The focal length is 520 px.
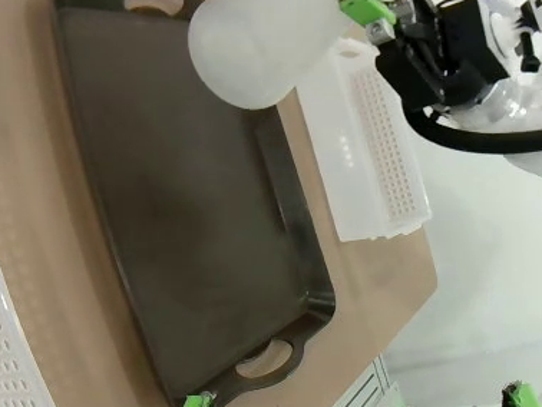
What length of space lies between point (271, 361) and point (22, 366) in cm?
32.2

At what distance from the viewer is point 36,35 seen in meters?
0.389

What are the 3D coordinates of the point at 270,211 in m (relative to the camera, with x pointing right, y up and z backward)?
(-0.001, -0.009, -0.594)

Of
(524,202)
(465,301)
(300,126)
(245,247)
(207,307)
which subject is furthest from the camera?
(465,301)

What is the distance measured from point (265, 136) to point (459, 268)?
4.215 feet

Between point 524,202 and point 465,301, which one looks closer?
point 524,202

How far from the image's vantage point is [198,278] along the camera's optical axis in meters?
0.477

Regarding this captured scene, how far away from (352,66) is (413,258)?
0.360 meters

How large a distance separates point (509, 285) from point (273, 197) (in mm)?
1324

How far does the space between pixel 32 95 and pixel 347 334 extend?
1.588ft

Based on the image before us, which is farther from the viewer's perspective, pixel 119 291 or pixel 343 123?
pixel 343 123

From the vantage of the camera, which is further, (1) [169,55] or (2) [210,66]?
(1) [169,55]

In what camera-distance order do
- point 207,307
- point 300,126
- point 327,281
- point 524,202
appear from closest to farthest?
1. point 207,307
2. point 327,281
3. point 300,126
4. point 524,202

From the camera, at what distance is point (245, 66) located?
37.4 centimetres

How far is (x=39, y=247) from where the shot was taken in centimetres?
35.4

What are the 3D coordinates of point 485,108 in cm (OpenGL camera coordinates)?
(17.8, 8.3, -40.8)

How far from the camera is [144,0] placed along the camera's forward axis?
19.72 inches

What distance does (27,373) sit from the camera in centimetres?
25.3

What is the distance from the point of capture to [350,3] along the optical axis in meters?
0.314

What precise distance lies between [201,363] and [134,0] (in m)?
0.357

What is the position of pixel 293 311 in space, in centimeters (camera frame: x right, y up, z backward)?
(2.4, -12.3, -58.2)

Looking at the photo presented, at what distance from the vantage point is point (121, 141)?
0.442 m

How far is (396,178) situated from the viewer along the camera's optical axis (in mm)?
863
